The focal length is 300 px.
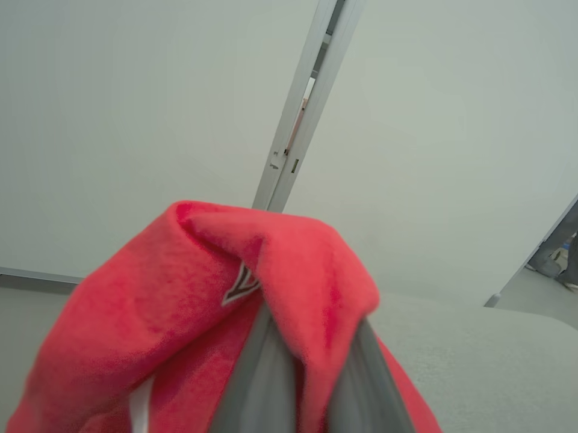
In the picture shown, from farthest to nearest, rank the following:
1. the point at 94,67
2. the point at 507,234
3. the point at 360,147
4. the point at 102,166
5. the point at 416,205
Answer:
1. the point at 507,234
2. the point at 416,205
3. the point at 360,147
4. the point at 102,166
5. the point at 94,67

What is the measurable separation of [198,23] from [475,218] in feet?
2.930

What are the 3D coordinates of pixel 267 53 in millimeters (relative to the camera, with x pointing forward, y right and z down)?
(565, -42, -313)

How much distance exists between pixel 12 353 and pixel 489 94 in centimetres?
117.9

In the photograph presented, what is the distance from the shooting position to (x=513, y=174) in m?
0.826

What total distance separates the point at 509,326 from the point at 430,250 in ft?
1.139

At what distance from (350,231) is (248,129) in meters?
0.390

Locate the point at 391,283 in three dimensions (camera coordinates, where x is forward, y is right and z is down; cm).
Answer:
(95.3, 33.6, 22.1)

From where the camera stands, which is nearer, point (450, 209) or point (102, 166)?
point (102, 166)

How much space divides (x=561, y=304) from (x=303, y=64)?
7.943 ft

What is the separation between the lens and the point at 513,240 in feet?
3.184

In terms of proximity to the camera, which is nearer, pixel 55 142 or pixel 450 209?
pixel 55 142

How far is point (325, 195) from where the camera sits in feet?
2.448

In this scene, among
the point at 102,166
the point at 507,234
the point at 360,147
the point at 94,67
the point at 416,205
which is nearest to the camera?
the point at 94,67

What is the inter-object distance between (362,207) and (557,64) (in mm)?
601

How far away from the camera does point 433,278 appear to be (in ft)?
3.223

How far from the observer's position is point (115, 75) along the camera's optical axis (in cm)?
53.4

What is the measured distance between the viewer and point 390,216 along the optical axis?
0.816 meters

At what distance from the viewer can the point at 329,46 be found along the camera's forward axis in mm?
581

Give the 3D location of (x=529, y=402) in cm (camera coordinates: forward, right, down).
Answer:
(40.0, 35.0, 27.2)

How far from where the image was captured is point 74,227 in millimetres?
660

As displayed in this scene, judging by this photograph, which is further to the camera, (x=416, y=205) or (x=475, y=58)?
(x=416, y=205)

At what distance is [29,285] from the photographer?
0.705 m
